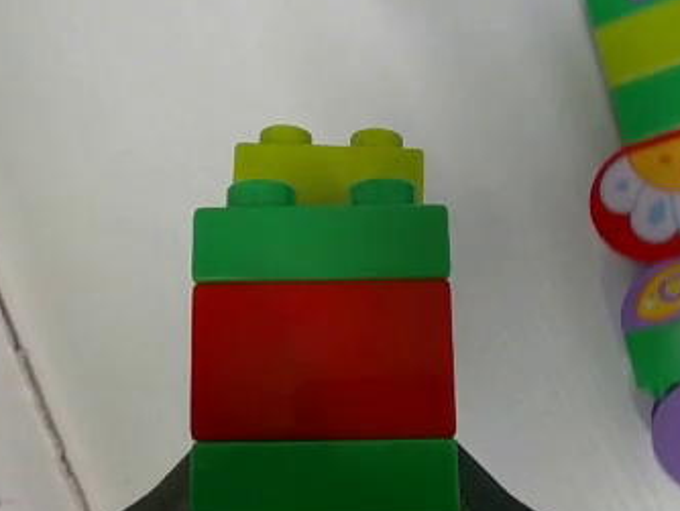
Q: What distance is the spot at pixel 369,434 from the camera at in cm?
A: 9.2cm
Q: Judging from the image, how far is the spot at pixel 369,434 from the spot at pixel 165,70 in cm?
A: 28.8cm
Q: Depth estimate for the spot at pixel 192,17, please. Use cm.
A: 34.7cm
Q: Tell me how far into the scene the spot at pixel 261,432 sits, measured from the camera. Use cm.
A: 9.2cm
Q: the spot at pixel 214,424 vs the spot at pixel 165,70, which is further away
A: the spot at pixel 165,70
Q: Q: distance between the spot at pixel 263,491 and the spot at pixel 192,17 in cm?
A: 29.1cm
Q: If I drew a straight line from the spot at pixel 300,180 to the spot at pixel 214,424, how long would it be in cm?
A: 5.0cm
